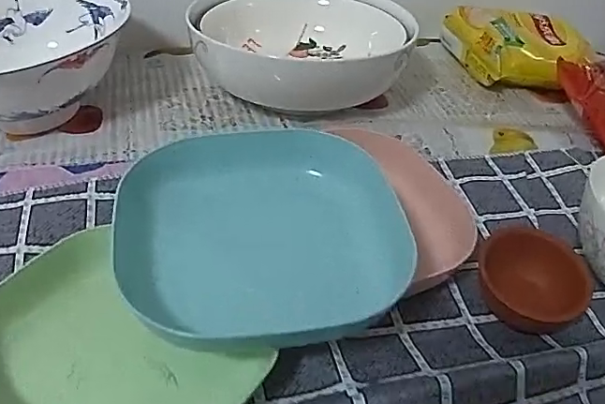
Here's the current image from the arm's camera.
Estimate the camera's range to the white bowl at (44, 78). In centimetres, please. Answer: Its depth is about 37.1 cm.
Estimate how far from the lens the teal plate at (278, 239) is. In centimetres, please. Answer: It's 30.3 cm away.
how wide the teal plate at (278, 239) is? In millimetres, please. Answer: Probably around 143 mm.
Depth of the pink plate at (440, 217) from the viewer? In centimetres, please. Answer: Around 35.0 cm.
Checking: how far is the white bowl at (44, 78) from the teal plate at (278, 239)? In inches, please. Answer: I'd say 8.3 in.
